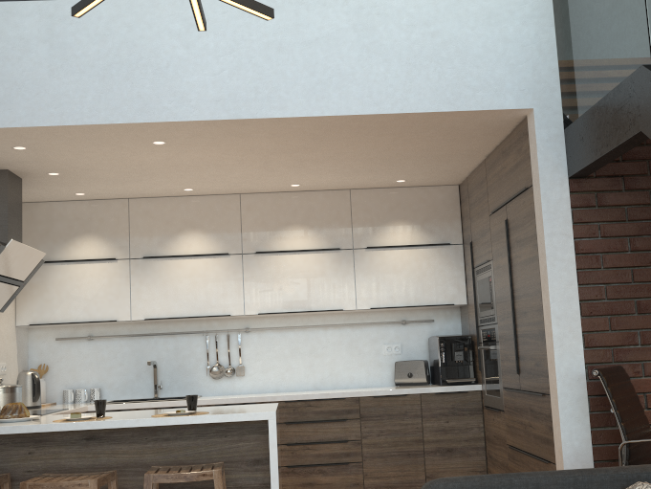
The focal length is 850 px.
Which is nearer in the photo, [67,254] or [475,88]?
[475,88]

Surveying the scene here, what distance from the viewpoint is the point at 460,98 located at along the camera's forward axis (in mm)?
4616

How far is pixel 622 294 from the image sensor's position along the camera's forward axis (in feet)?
14.8

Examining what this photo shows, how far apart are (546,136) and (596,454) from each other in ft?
5.58

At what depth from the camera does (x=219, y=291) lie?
21.3 ft

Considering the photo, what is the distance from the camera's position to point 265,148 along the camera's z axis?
17.2ft

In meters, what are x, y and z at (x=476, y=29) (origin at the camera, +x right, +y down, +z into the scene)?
(0.83, -1.19, 4.67)

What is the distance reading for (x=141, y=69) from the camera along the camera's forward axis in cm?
457

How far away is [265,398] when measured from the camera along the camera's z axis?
6135mm

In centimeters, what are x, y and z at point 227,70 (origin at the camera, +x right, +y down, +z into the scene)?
(-53, -94, 459)

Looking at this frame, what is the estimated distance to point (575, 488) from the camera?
10.1 feet

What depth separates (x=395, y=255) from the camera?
21.6 feet

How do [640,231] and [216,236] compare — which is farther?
[216,236]

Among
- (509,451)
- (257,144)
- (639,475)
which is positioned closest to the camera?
(639,475)

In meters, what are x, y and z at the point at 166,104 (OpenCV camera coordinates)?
(-0.85, -0.75, 4.55)

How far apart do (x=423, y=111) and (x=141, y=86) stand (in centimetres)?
153

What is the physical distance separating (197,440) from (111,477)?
0.51 meters

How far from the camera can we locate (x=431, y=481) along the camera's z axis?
3108 mm

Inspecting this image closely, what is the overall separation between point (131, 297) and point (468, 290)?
2581 mm

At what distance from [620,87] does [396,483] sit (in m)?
3.44

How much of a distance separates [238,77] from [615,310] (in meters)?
2.37

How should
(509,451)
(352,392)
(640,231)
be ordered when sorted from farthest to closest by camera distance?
(352,392)
(509,451)
(640,231)

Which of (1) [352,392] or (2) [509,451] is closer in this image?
(2) [509,451]
